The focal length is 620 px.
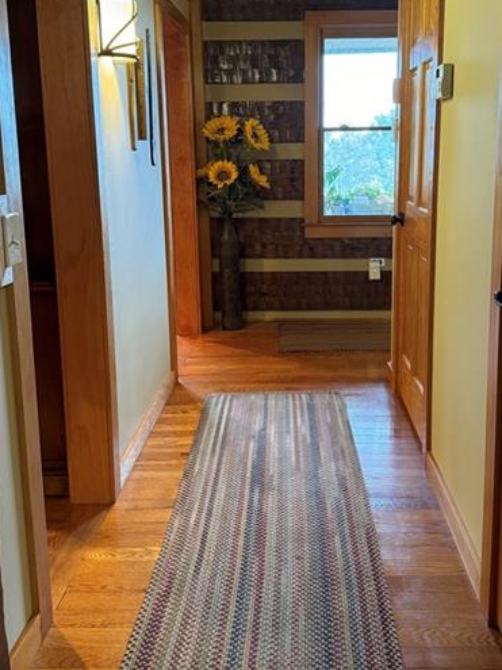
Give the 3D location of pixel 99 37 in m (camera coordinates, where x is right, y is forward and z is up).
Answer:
(-0.55, 2.20, 1.08)

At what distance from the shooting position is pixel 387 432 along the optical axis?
2966 mm

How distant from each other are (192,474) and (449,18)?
6.58 ft

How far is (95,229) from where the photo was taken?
2.21m

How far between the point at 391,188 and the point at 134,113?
2.47 m

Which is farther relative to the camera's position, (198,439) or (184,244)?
(184,244)

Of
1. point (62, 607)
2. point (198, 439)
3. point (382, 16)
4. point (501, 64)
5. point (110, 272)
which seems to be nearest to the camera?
point (501, 64)

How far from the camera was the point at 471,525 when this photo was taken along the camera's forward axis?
200 centimetres

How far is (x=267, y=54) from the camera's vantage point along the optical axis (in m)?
4.31

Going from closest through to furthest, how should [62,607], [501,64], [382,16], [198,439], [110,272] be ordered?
[501,64] → [62,607] → [110,272] → [198,439] → [382,16]

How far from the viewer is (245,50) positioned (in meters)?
4.31

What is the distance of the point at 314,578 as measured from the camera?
1.99m

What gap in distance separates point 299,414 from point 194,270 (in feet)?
5.84

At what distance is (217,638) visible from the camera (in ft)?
5.87

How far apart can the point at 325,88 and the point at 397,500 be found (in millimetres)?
3132

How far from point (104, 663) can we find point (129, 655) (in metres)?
0.06

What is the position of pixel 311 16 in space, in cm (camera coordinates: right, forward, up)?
(43, 420, 226)

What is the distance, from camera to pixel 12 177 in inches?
61.3

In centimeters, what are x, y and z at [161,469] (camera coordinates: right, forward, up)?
(-37, 273, -56)

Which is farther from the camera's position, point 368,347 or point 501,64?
point 368,347

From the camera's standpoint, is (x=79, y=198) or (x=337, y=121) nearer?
(x=79, y=198)

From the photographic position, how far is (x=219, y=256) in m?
4.68

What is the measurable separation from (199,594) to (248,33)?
12.3ft
